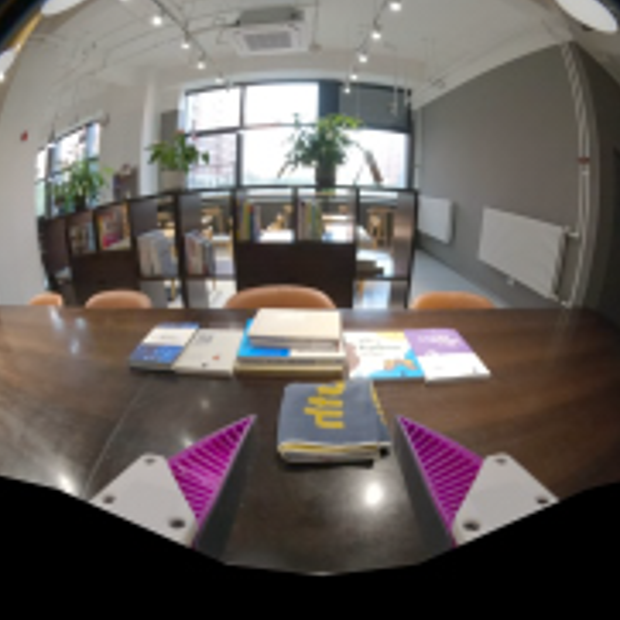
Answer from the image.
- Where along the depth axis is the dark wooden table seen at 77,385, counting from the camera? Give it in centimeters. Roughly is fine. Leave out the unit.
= 60
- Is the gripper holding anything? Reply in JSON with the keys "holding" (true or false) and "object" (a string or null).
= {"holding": false, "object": null}
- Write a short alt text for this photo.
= A gripper with purple fingers reaches over a dark table with books and a folded grey cloth, in a bright room with shelves and plants.
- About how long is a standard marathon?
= About 42.2 kilometres
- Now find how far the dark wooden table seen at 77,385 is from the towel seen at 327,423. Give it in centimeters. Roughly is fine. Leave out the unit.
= 67
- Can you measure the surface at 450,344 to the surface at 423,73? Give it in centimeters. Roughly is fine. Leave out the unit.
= 611
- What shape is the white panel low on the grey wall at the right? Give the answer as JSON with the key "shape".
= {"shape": "rectangular"}
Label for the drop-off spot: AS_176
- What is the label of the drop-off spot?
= AS_176
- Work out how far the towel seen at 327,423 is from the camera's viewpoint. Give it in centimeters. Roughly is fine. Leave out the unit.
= 52
